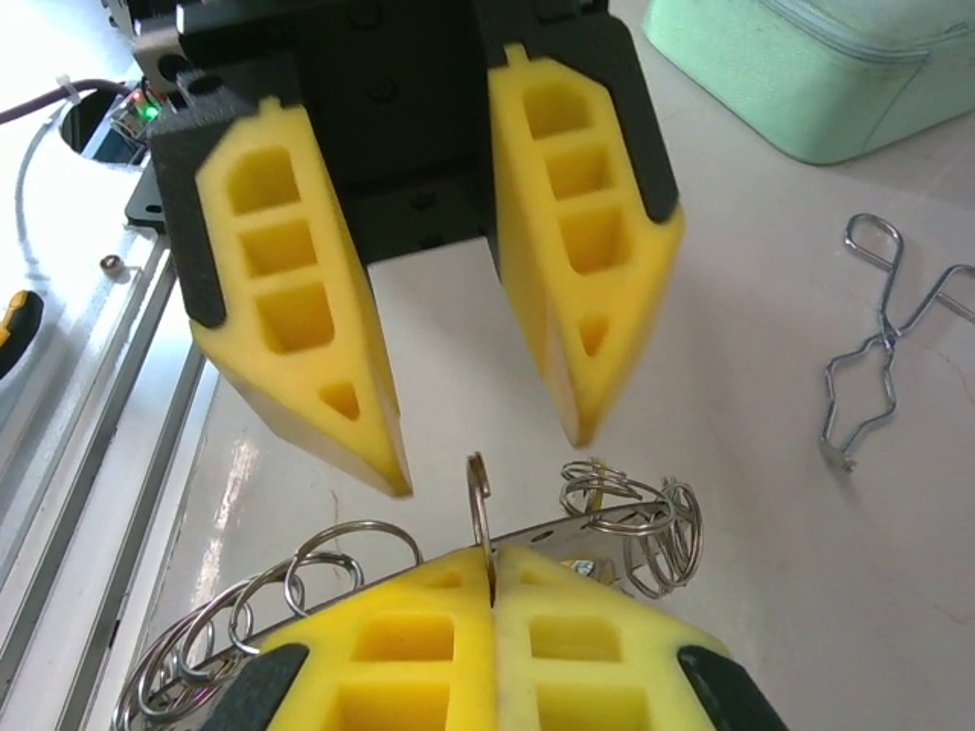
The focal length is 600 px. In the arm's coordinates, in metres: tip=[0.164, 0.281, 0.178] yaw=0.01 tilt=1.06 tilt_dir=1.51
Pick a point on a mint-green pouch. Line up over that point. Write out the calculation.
Mint-green pouch: at (834, 79)
Going straight down, the gripper lands at: (437, 687)
Error right in the picture ≈ 0.242 m
Error up in the picture ≈ 0.356 m
Picture right, in the arm's axes = (cos(yaw), sin(yaw)) = (cos(0.01), sin(0.01)) = (1.000, 0.010)
Picture up, in the arm's axes = (-sin(yaw), cos(yaw)) = (-0.010, 1.000)
Move = error right × picture right + error up × picture up = 0.242 × (1.000, 0.010) + 0.356 × (-0.010, 1.000) = (0.238, 0.358) m
Target = tip + move = (0.164, 0.281) + (0.238, 0.358) = (0.402, 0.639) m
Distance to move = √(0.238² + 0.358²) = 0.430 m
Already lined up (within 0.02 m)? 0.430 ≥ 0.02, so no
